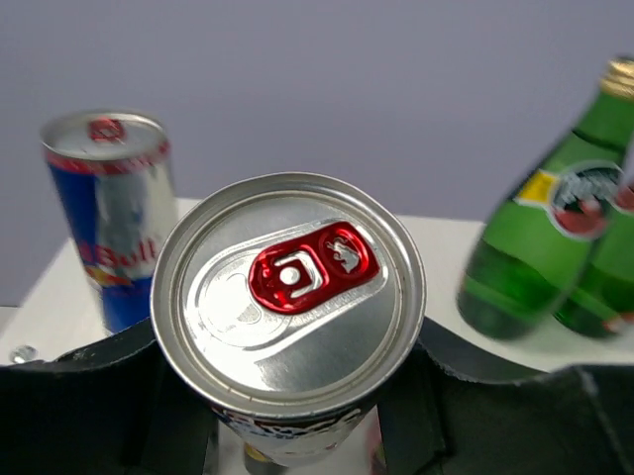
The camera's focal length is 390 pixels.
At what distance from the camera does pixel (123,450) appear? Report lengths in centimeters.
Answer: 6.8 cm.
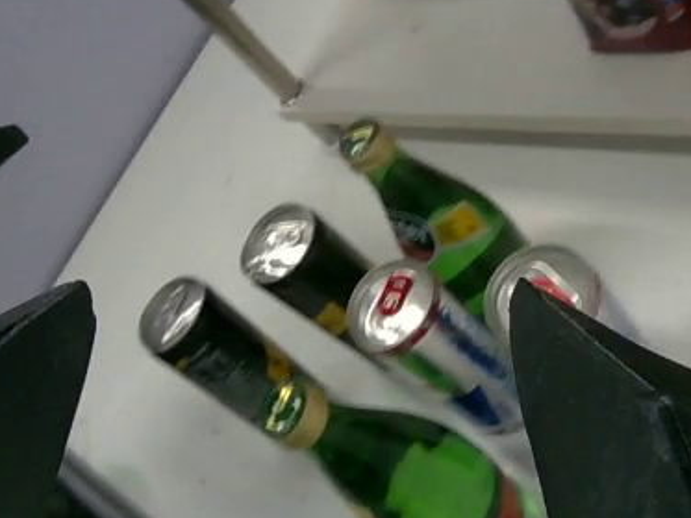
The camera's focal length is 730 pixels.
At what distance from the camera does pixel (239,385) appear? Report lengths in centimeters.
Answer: 48.1 cm.
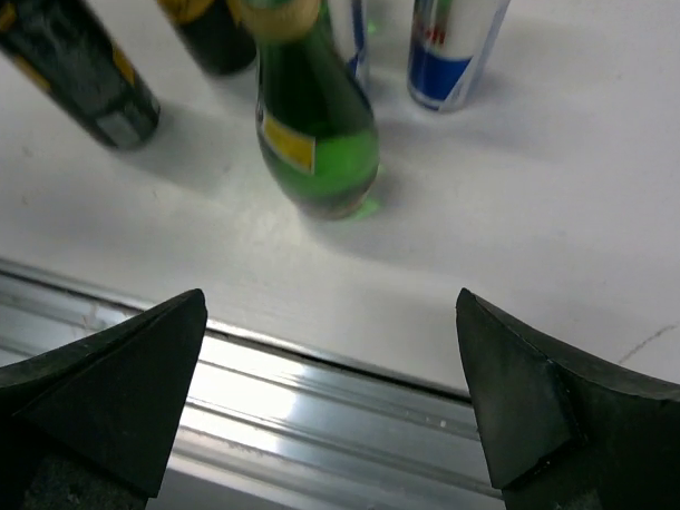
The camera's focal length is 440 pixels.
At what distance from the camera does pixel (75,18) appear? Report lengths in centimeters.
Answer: 23.3 cm.
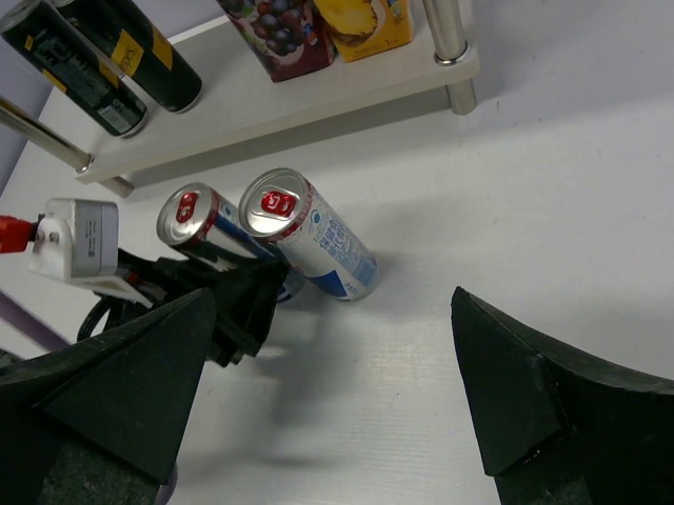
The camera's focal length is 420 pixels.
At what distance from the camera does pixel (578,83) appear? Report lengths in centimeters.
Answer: 36.1 cm.
